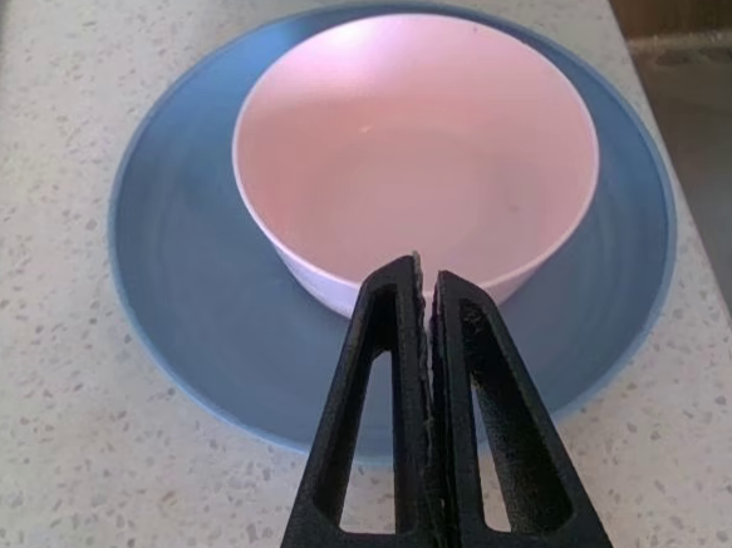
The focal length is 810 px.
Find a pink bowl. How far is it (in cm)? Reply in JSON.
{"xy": [413, 147], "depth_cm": 30.6}
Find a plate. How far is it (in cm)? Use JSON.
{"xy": [186, 279], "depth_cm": 26.9}
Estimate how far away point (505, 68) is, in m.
0.28
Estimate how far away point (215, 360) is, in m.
0.25
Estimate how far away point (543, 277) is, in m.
0.27
